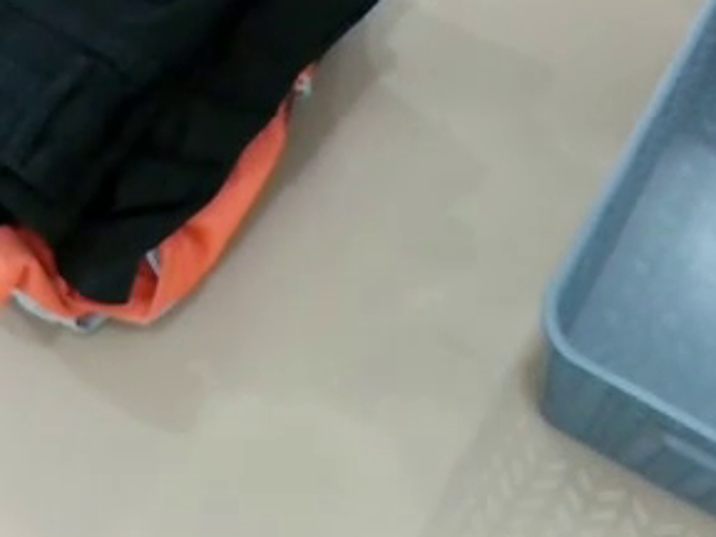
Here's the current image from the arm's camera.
### Please tell me the depth of the surface at [625, 105] as seen from the camera.
[A] 29.6 cm
[B] 51.5 cm
B

### How far would I have to move to get from the surface at [625, 105] to the surface at [408, 336] in a straight line?
[A] 56.7 cm
[B] 19.2 cm
[C] 33.0 cm
[D] 97.5 cm
B

### What distance separates the surface at [229, 391] from the camera?
[A] 26.2 cm
[B] 8.4 cm
[C] 46.4 cm
[D] 14.8 cm
C

### ok so the surface at [408, 336] and the surface at [712, 436], which one is further away from the camera in this shot
[A] the surface at [712, 436]
[B] the surface at [408, 336]
B

### What distance is the surface at [60, 481] from the camera at?
[A] 26.5 cm
[B] 45.2 cm
B

### What's the distance to the surface at [252, 446] from the camera position?
[A] 45.1 cm
[B] 28.0 cm
[C] 17.4 cm
[D] 10.8 cm
A

